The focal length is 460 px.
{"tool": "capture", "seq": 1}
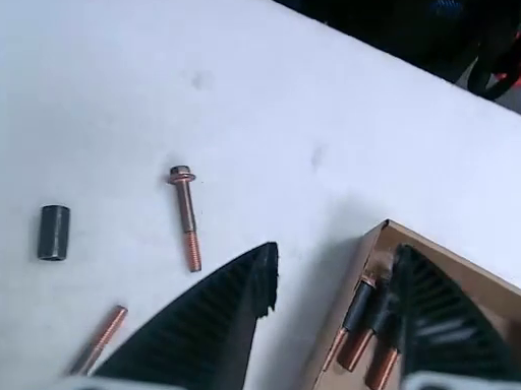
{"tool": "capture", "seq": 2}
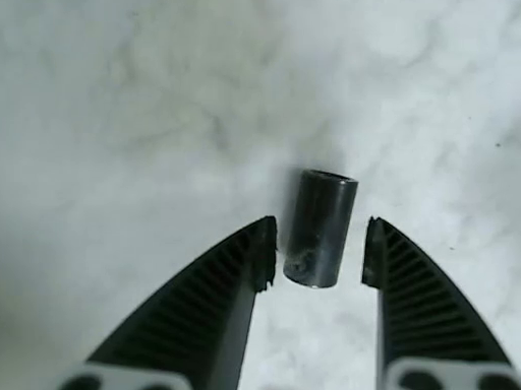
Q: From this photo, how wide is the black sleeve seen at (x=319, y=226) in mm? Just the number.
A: 17
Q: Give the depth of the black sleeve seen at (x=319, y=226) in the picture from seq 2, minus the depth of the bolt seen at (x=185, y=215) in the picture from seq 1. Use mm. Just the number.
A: -178
